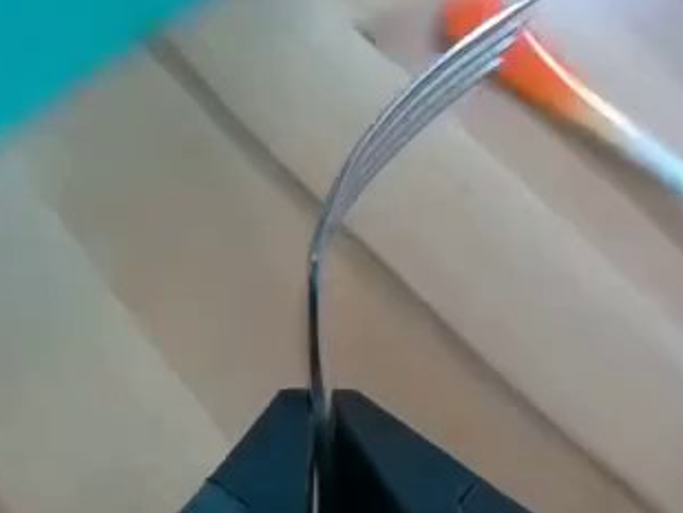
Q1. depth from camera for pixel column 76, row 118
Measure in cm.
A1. Around 17.6 centimeters.

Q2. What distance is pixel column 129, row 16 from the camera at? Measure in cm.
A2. Around 18.5 centimeters.

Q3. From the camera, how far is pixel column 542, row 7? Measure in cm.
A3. Around 18.8 centimeters.

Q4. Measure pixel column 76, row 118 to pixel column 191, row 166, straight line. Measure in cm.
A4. Around 3.4 centimeters.

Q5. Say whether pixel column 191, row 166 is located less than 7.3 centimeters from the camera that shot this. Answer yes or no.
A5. No.

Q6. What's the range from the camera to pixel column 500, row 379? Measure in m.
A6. Around 0.149 meters.

